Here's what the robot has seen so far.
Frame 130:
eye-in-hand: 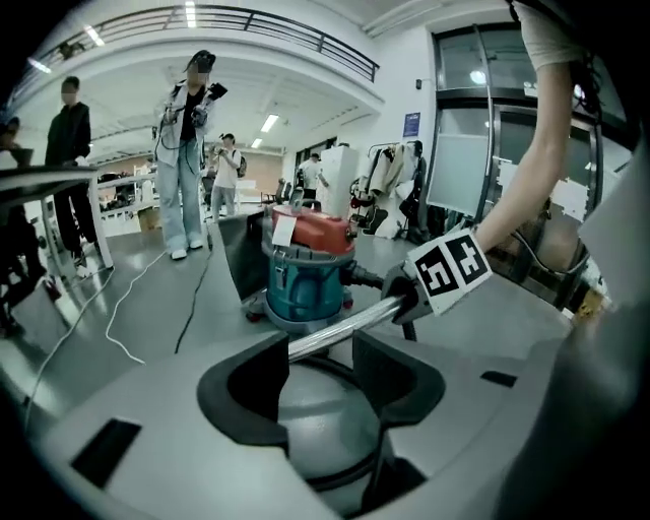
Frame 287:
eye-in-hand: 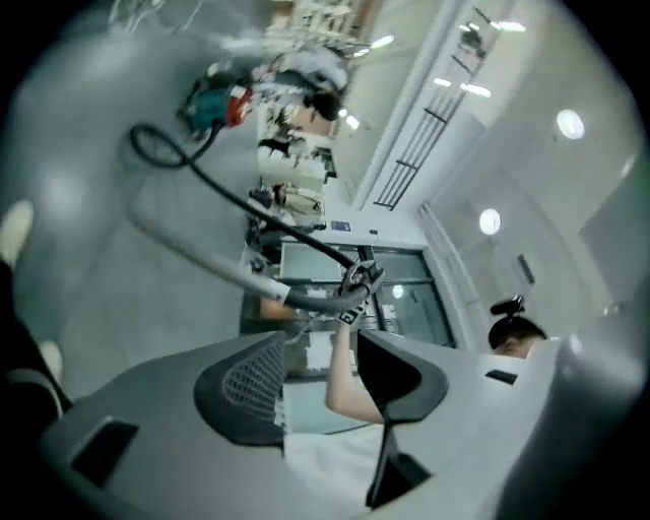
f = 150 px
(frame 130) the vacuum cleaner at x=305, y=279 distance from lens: 0.46 metres
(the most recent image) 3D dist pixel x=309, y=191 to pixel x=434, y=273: 3.93 metres
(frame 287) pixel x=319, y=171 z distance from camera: 3.83 metres
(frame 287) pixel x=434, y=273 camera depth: 3.65 metres
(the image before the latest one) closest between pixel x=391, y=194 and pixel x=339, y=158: pixel x=391, y=194
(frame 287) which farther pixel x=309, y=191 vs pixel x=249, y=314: pixel x=309, y=191
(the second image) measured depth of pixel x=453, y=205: 3.71 metres
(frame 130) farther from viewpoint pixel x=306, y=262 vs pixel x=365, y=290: pixel x=365, y=290
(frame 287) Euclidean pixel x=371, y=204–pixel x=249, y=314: 3.84 metres
